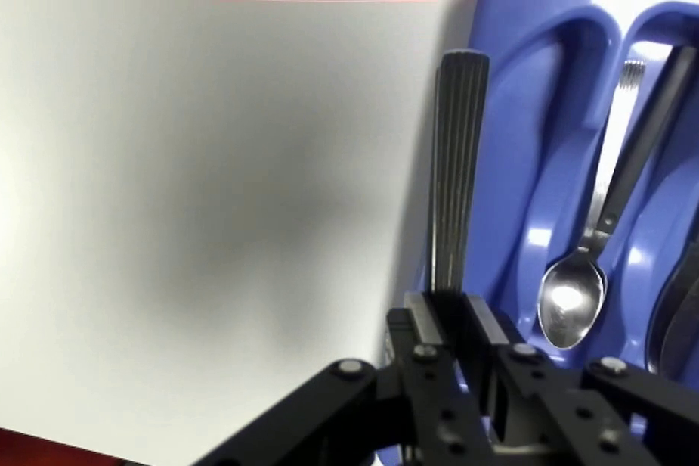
- What's the fork's width?
- 13 mm
- What would the fork measure tip to tip?
- 71 mm
- please estimate depth for the fork
- 153 mm
- What's the camera depth reading for the blue cutlery tray?
- 358 mm
